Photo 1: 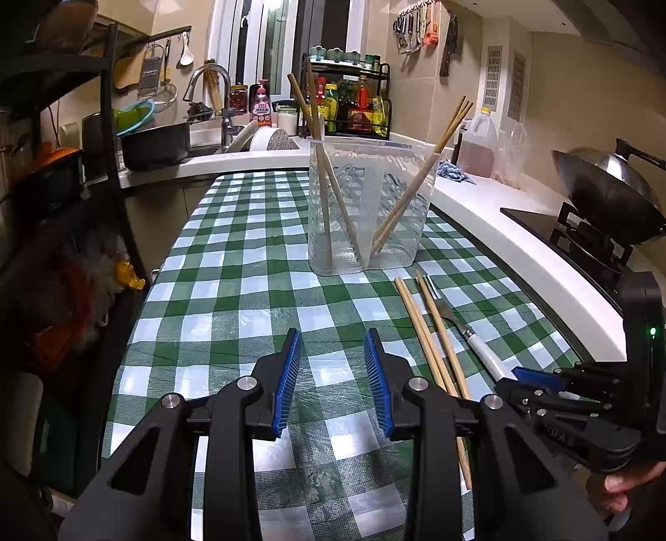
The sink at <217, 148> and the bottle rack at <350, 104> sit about 61.6 cm from each other.
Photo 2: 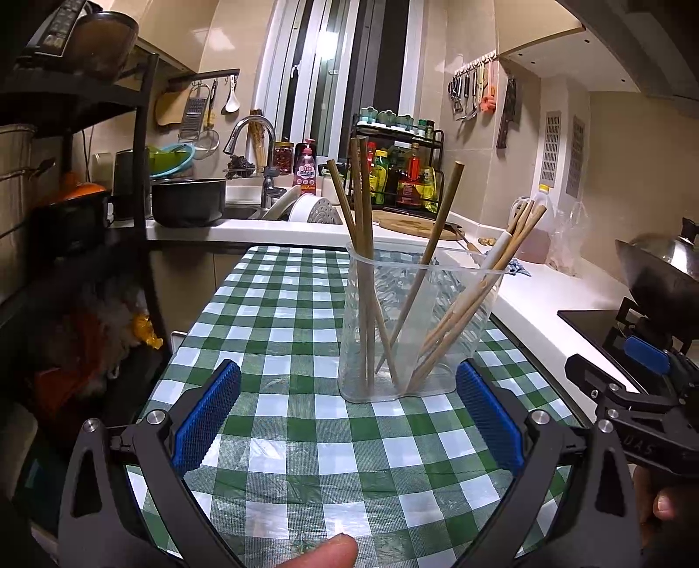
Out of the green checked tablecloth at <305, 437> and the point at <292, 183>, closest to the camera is the green checked tablecloth at <305, 437>.
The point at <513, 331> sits 37.2 cm from the camera.
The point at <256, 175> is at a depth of 98.1 cm.
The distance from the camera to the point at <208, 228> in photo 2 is 61.6 cm.
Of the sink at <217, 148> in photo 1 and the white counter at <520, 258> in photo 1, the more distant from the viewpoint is the sink.
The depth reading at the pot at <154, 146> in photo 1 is 47.6 cm.
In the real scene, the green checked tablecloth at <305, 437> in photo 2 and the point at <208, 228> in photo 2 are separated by 59.1 cm, point to point.
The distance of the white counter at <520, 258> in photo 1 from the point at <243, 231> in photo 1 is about 42.0 cm.
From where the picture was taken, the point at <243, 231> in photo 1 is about 37.8 cm away.
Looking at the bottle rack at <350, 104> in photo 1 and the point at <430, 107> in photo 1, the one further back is the bottle rack at <350, 104> in photo 1.
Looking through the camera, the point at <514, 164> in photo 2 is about 73.9 cm away.
